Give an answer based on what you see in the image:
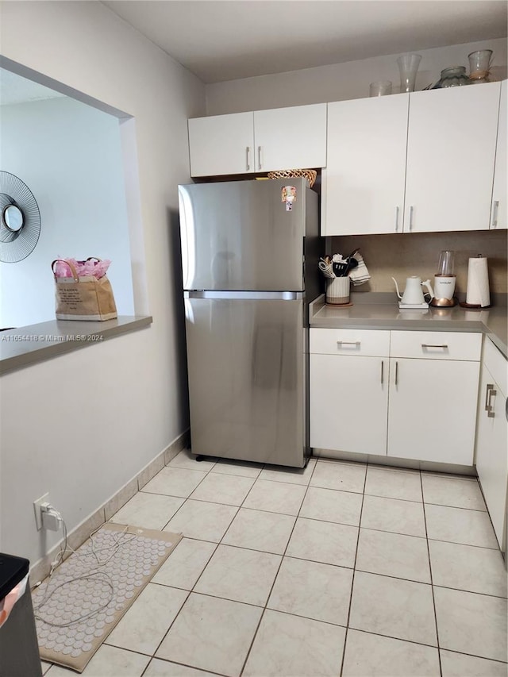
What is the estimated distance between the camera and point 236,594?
165cm

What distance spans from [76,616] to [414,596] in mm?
1216

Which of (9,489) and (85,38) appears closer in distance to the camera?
(9,489)

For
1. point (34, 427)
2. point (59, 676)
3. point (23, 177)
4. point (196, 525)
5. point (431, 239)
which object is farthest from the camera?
point (23, 177)

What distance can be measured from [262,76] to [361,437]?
234 cm

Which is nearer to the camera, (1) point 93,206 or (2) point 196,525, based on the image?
(2) point 196,525

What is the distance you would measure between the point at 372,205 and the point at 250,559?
1919 mm

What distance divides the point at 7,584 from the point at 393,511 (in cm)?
176

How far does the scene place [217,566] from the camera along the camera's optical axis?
180cm

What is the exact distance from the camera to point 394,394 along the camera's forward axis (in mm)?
2408

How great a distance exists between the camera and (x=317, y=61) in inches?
105

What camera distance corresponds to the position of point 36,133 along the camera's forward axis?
3205mm

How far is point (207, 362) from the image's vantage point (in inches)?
102

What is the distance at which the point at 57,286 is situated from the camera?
2.17 metres

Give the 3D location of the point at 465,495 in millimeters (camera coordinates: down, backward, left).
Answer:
(794, -2244, -1069)

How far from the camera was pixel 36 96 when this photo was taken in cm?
310

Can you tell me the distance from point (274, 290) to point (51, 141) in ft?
6.86

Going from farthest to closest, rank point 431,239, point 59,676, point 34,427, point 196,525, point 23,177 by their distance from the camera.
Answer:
point 23,177 → point 431,239 → point 196,525 → point 34,427 → point 59,676

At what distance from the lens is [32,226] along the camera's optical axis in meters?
3.34

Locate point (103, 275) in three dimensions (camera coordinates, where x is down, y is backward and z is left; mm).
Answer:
(-309, -2186, 740)

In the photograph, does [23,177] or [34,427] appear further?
[23,177]

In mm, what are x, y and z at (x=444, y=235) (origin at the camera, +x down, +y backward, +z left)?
(-631, -2715, -1162)

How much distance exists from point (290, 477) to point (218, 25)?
2365 millimetres
